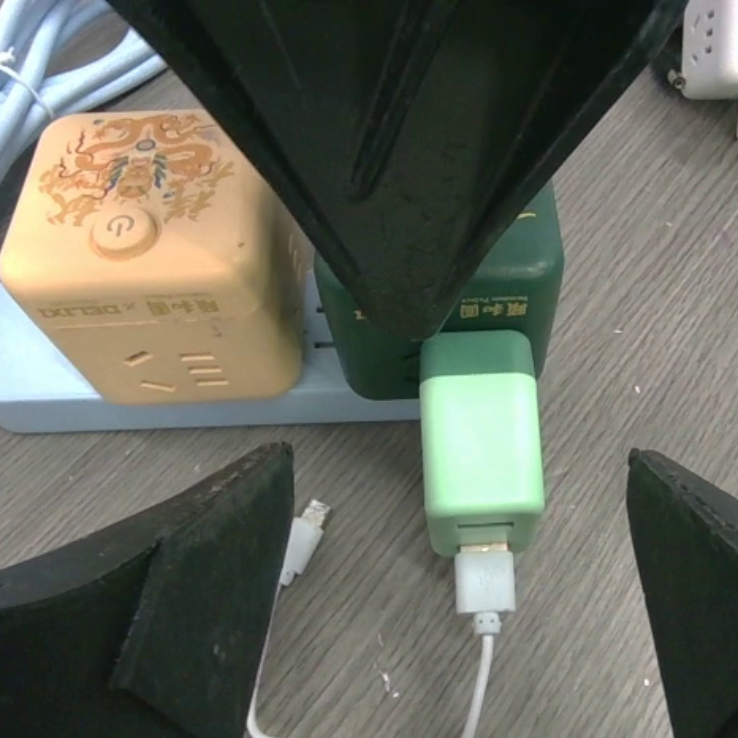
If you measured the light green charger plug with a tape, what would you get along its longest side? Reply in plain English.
The longest visible dimension of the light green charger plug is 4.8 cm.
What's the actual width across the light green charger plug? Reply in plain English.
To fit around the light green charger plug, the fingers should spread 2.5 cm.
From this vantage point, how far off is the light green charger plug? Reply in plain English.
The camera is separated from the light green charger plug by 15.4 cm.
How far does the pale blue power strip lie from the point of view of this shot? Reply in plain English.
The range from the camera to the pale blue power strip is 19.6 cm.
